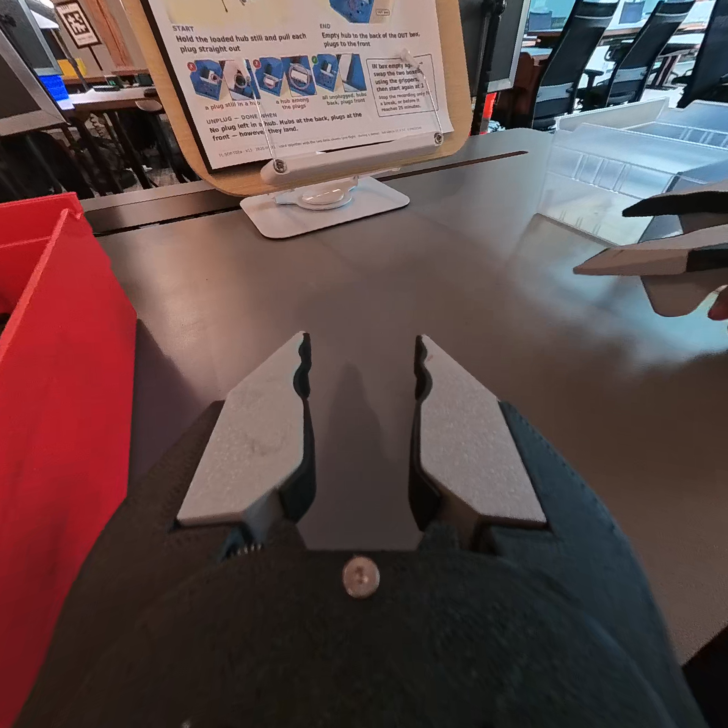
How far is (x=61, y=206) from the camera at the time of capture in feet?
0.73

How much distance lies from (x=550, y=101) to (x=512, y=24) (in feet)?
6.83

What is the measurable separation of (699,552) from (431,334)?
195 mm

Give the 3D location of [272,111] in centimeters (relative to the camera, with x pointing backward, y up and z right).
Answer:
(-29.4, 24.3, -8.8)

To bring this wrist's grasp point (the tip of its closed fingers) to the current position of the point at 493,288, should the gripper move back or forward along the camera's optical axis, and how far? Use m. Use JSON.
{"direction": "forward", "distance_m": 0.153}

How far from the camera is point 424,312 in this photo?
283 mm

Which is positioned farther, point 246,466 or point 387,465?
point 387,465

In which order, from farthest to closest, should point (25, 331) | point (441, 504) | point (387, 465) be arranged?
point (387, 465) → point (25, 331) → point (441, 504)

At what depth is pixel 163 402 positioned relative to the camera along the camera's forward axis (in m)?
0.22

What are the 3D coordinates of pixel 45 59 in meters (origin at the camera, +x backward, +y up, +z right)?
(-1.237, 1.234, -1.291)

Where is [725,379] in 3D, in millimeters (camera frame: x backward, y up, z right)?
(-219, -11, 259)

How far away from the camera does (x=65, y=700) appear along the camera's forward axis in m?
0.04

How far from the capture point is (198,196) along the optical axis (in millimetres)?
506

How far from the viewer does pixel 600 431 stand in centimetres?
19.6

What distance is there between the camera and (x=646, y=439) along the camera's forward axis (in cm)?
19.1

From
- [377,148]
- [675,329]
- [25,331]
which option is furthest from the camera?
[377,148]

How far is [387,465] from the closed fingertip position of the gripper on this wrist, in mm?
84

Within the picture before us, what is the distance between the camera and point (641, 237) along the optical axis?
1.061ft

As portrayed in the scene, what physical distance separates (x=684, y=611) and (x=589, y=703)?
0.16 m

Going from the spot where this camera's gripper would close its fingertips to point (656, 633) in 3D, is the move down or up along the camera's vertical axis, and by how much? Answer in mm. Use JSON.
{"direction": "down", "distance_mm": 57}

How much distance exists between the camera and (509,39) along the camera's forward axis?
75.6 cm

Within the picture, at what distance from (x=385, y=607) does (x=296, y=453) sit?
39 mm

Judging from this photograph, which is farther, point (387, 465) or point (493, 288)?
point (493, 288)

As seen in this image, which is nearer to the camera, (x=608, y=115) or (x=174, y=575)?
(x=174, y=575)

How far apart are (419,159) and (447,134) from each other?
4.9cm

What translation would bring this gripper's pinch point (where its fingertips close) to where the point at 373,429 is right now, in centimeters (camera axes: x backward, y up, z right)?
(-5.0, -5.8, 0.7)

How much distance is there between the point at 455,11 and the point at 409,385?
1.453 feet
